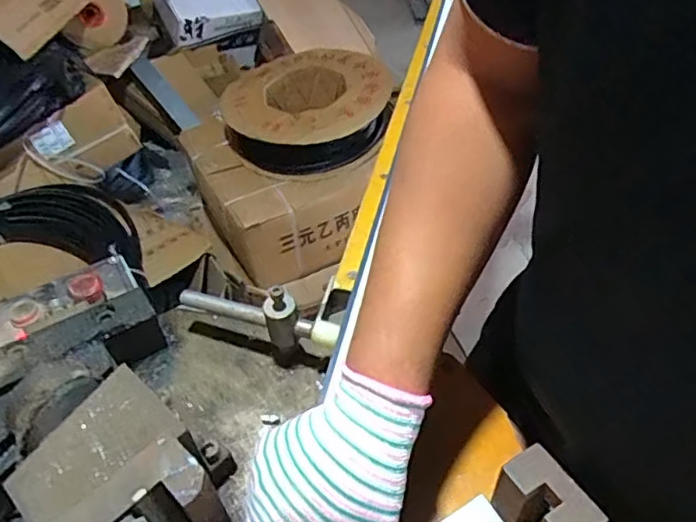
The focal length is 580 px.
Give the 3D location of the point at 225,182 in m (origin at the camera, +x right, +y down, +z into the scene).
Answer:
(-0.324, -0.207, 1.528)

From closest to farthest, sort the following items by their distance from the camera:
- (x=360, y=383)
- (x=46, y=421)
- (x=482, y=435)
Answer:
(x=360, y=383) < (x=46, y=421) < (x=482, y=435)

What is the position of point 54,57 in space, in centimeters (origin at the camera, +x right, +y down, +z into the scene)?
(-88.4, -61.3, 174.2)

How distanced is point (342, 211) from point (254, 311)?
3.359 feet

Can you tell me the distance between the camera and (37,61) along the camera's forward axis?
1700mm

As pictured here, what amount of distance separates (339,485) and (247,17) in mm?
2351

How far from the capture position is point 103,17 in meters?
2.05

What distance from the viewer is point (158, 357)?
557mm

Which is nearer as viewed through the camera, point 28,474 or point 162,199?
point 28,474

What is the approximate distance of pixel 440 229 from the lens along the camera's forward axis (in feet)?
1.20

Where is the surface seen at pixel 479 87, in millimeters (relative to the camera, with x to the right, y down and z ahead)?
(83, -110, 366)

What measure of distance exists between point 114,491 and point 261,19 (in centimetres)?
237.6

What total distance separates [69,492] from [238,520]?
131 mm

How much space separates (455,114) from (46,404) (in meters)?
0.36

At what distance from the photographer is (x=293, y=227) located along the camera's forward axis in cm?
147.7

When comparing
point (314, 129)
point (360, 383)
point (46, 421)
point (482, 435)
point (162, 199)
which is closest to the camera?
point (360, 383)

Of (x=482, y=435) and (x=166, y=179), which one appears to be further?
(x=166, y=179)

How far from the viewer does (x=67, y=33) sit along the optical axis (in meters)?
1.92

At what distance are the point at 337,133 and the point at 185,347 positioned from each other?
1.02 m

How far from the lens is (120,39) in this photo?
7.338 ft

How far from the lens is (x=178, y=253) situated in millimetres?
1588

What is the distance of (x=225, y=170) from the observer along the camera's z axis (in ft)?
5.19
